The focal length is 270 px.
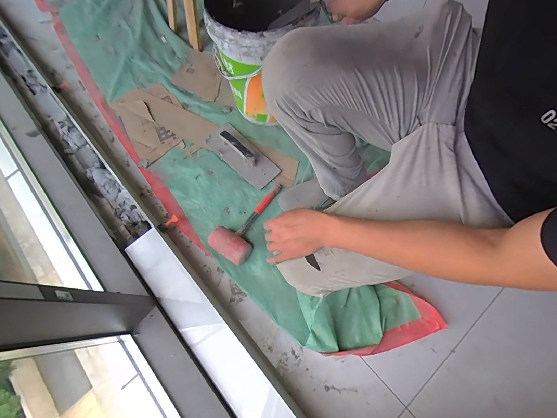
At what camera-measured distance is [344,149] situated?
1.946ft

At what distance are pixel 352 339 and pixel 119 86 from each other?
133.7cm

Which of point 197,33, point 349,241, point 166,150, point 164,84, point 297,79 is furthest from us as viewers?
point 197,33

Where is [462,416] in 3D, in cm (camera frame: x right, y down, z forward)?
(45.2, 50.8, 65.2)

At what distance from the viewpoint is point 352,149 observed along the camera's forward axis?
2.042 ft

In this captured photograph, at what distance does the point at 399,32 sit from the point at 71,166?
1.016m

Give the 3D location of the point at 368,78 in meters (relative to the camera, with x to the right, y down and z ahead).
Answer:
(0.148, -0.214, 0.436)

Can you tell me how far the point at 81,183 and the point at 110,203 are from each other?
11.2 cm

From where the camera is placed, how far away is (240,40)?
2.299 ft

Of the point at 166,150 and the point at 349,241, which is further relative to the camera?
the point at 166,150

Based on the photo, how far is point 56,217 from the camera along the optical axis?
31.08 inches

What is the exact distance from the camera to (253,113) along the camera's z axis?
3.196 feet

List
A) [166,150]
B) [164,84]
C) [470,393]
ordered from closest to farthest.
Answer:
[470,393] < [166,150] < [164,84]

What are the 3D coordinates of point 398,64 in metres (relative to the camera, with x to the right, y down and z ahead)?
(0.202, -0.243, 0.447)

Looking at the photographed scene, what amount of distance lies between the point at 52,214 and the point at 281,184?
2.285 ft

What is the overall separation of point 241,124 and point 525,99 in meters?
0.828

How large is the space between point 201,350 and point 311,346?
0.928 ft

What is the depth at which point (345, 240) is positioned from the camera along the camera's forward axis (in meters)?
0.464

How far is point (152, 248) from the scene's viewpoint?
2.498 ft

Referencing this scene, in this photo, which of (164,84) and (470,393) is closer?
(470,393)

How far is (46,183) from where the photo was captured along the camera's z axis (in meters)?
0.833

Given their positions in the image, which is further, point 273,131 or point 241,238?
point 273,131

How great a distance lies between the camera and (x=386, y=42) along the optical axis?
1.482 ft
